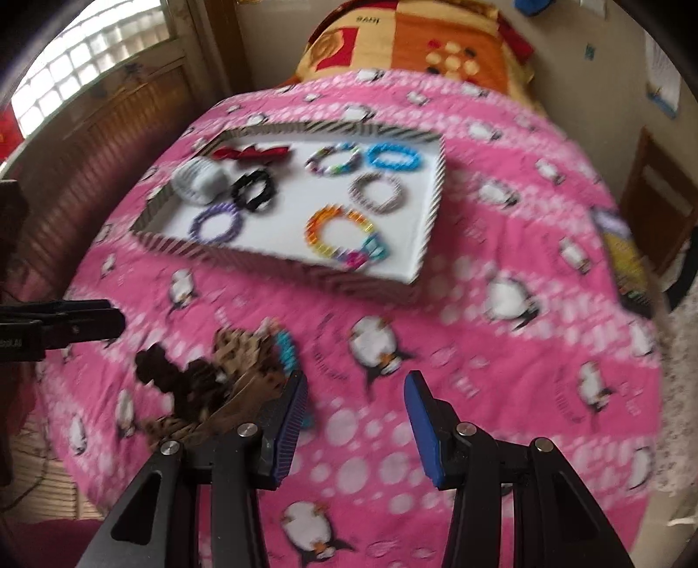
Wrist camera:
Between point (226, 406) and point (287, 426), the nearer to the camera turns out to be point (287, 426).
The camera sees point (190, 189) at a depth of 10.6 inches.
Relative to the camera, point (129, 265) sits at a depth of 10.0 inches.
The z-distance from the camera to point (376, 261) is 8.6 inches.
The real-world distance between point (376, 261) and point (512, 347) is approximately 5.1 inches.
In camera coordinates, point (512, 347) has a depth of 6.9 inches.
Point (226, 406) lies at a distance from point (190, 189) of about 10.9 inches.
